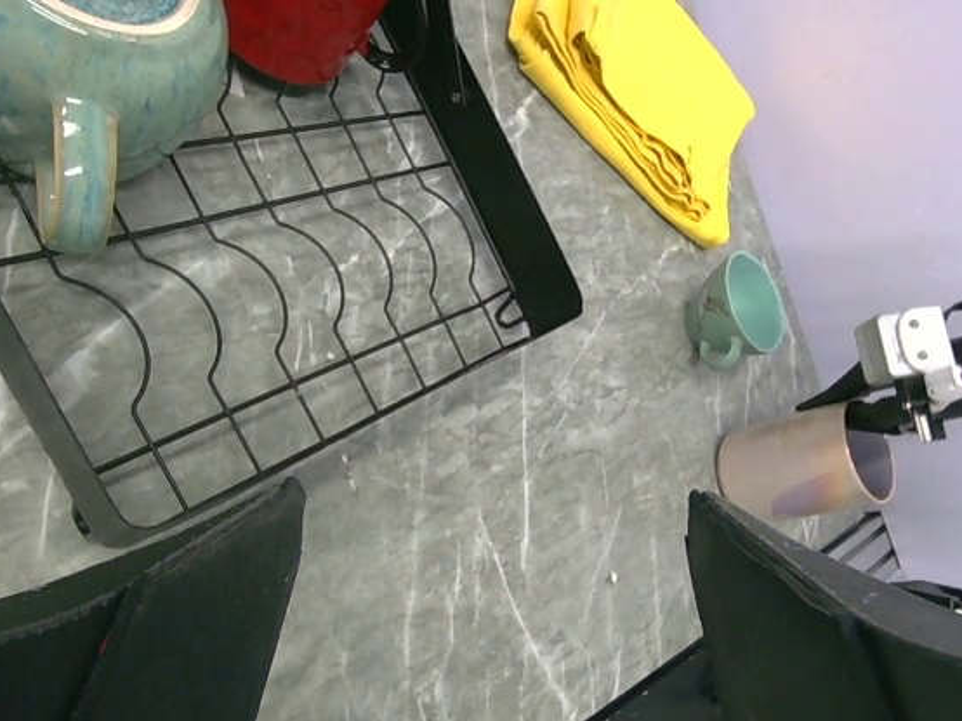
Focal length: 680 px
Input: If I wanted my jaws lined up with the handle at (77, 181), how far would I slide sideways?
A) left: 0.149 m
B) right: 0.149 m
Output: A)
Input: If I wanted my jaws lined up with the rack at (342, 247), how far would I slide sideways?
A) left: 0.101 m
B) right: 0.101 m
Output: A)
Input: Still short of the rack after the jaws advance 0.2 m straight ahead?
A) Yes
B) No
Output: A)
